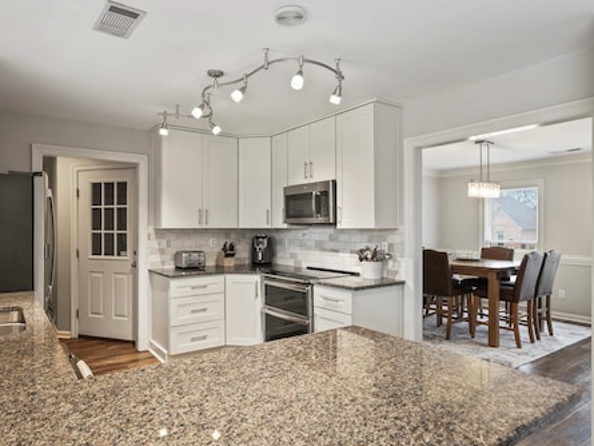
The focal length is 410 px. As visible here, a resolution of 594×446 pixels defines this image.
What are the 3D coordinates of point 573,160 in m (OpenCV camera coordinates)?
(3.97, -0.90, 6.27)

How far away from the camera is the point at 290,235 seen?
4750 millimetres

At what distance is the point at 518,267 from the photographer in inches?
193

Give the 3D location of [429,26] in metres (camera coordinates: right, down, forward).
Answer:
(0.65, -0.98, 2.12)

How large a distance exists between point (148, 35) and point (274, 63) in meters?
0.72

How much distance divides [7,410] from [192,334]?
9.87 ft

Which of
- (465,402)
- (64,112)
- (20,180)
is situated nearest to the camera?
(465,402)

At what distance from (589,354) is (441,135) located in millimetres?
3022

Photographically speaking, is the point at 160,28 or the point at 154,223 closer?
the point at 160,28

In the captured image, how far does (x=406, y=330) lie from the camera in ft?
11.2

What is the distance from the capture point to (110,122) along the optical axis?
3.82 m

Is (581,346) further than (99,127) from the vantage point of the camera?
Yes

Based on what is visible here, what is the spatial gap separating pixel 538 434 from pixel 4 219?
12.5 ft

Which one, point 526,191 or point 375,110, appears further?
point 526,191

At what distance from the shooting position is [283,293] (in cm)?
377

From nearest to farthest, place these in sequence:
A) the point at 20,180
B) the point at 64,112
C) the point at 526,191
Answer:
the point at 20,180
the point at 64,112
the point at 526,191

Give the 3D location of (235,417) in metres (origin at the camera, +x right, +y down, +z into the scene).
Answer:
(-0.14, 0.45, 0.94)

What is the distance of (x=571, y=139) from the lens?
520 centimetres

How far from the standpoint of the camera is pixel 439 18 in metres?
2.04

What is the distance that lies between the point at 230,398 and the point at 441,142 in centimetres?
273

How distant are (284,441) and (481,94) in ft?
9.19

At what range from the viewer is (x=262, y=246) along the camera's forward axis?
4.73m

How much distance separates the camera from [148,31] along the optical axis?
2072mm
